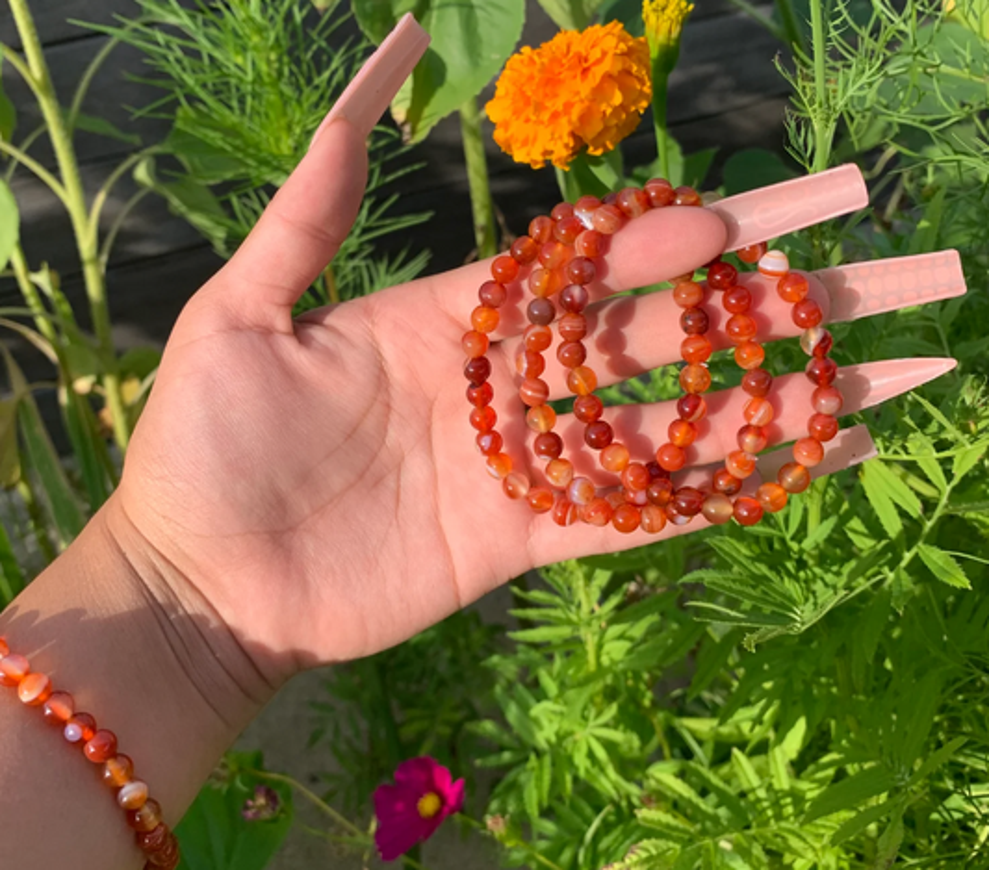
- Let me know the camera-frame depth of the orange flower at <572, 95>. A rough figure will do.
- 418 mm
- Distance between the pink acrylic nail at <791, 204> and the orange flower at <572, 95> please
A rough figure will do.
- 79 mm
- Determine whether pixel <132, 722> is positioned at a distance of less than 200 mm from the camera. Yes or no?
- No
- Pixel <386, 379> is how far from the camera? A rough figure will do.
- 426 mm
